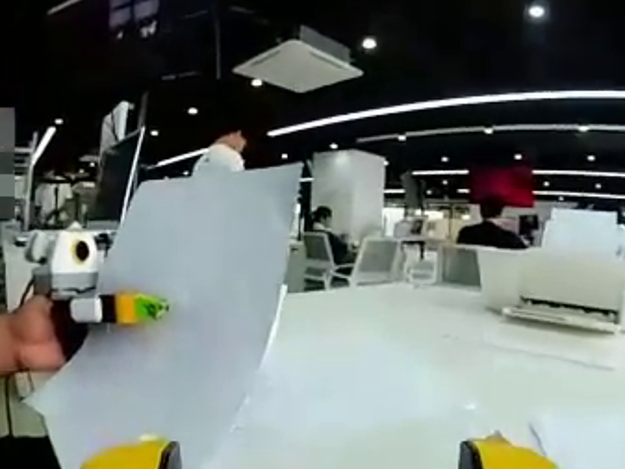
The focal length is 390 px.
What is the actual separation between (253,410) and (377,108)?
4754 mm

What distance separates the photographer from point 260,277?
32.1 centimetres

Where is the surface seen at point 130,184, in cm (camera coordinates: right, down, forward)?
(-40.5, -11.8, 80.4)

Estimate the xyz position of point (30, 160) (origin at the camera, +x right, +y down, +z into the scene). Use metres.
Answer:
(-3.321, -0.958, 3.695)

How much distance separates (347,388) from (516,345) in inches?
12.81

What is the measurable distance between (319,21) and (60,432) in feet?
11.802

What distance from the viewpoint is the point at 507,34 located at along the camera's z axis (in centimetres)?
288.9

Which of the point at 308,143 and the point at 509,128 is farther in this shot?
the point at 308,143

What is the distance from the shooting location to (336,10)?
2970mm

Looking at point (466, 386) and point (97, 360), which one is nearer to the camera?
point (97, 360)

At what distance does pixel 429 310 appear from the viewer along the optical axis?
82.0cm

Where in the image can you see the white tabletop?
[392,430]

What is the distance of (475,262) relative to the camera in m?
2.408

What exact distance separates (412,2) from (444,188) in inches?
124.25

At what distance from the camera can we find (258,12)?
118.83 inches

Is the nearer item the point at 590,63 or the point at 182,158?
the point at 590,63

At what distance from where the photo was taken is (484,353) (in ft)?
1.650

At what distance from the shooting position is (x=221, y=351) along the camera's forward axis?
294mm
